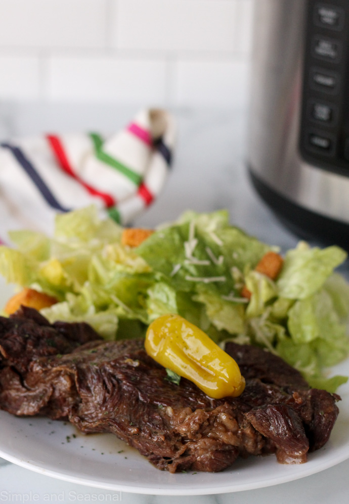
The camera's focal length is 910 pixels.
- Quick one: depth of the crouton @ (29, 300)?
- Roughly 49.9 centimetres.
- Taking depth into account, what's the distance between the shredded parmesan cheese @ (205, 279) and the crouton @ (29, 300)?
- Just about 9.7 centimetres.
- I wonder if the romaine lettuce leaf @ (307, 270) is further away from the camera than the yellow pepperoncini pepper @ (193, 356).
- Yes
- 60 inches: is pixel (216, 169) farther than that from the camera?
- No
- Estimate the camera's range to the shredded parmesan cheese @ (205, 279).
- It's about 49.4 centimetres away.
